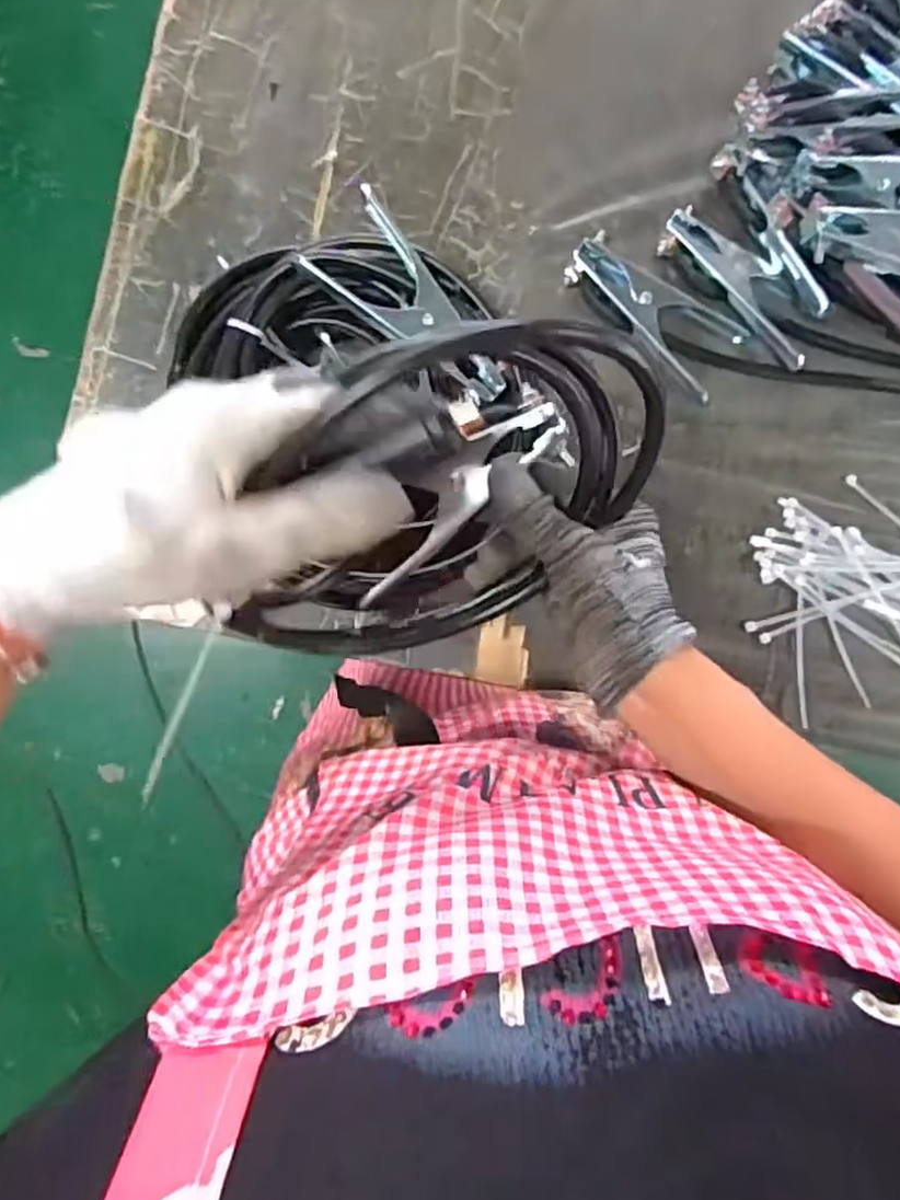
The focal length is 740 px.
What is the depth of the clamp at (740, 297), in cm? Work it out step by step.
Opposite edges: (675, 211), (805, 361)
Real size ≈ 14.2 cm
Size in pixels = √((805 - 675)² + (361 - 211)²) = 198 px
Distance from the camera = focal length · real size / size in pixels = 740 · 14.2 / 198 = 53.1 cm
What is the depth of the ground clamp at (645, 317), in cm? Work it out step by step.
Opposite edges: (587, 238), (737, 349)
Real size ≈ 13.1 cm
Size in pixels = √((737 - 587)² + (349 - 238)²) = 187 px
Distance from the camera = focal length · real size / size in pixels = 740 · 13.1 / 187 = 51.8 cm
